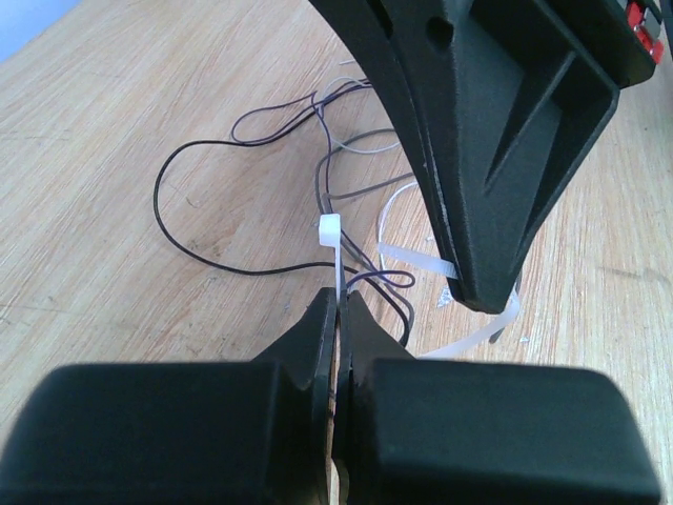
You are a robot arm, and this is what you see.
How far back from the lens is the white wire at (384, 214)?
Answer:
Roughly 12.1 in.
